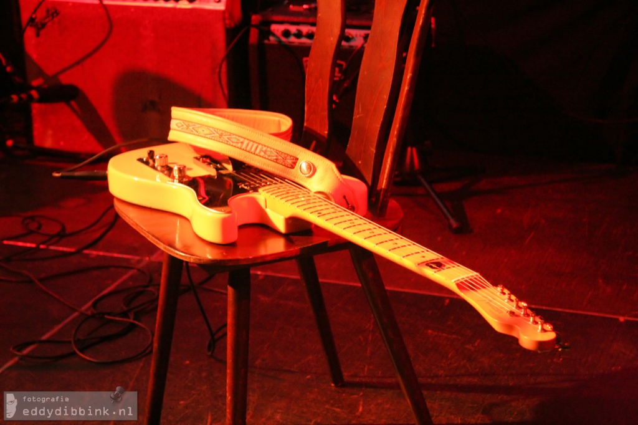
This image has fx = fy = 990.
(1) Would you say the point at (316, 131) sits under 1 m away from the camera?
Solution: No
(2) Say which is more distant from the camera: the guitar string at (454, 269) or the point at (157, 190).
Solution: The point at (157, 190)
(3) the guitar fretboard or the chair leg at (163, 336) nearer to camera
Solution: The guitar fretboard
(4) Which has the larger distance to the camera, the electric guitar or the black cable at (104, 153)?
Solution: The black cable
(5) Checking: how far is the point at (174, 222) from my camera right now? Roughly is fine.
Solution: 1.9 m
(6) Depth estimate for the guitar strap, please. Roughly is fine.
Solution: 1.9 m
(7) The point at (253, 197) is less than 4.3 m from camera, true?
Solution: Yes
